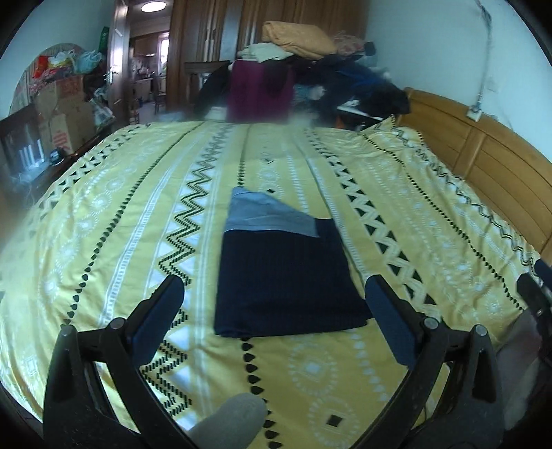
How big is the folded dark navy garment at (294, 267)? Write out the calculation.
Real size ≈ 25.9 cm
Endpoints: (219, 261), (350, 273)
Size in the image = √((350 - 219)² + (273 - 261)²) = 132 px
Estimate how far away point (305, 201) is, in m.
0.622
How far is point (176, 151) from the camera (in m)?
0.773
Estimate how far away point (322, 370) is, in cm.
26.5
